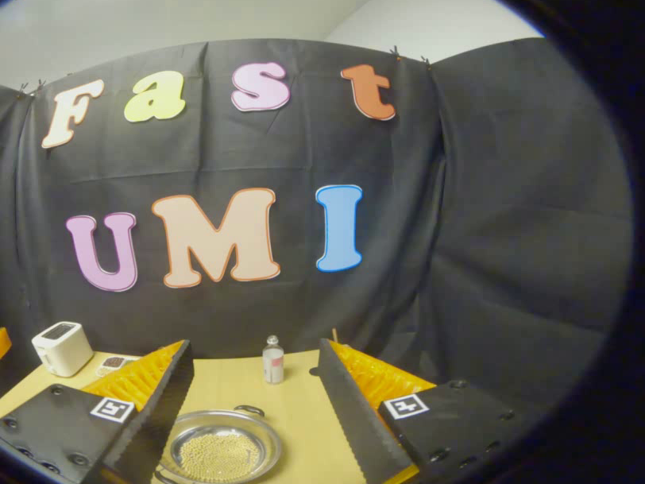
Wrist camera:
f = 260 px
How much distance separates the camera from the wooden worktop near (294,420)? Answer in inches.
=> 19in
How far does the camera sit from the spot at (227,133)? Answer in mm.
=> 659mm
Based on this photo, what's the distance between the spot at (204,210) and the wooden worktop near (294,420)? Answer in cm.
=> 71cm
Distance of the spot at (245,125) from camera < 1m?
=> yes
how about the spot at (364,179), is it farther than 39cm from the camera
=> yes
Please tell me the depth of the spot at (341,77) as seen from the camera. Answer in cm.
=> 74cm
